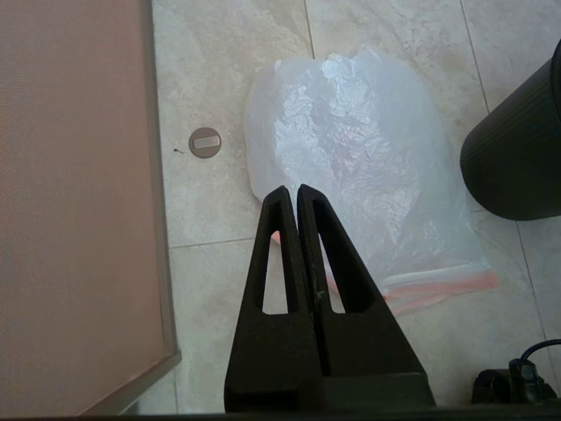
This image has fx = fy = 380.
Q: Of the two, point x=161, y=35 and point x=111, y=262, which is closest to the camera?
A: When point x=161, y=35 and point x=111, y=262 are compared by distance to the camera, the closer is point x=111, y=262.
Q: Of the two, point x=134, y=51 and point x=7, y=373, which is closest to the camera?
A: When point x=134, y=51 and point x=7, y=373 are compared by distance to the camera, the closer is point x=7, y=373.
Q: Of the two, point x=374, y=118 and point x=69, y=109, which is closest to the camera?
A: When point x=374, y=118 and point x=69, y=109 are compared by distance to the camera, the closer is point x=69, y=109.
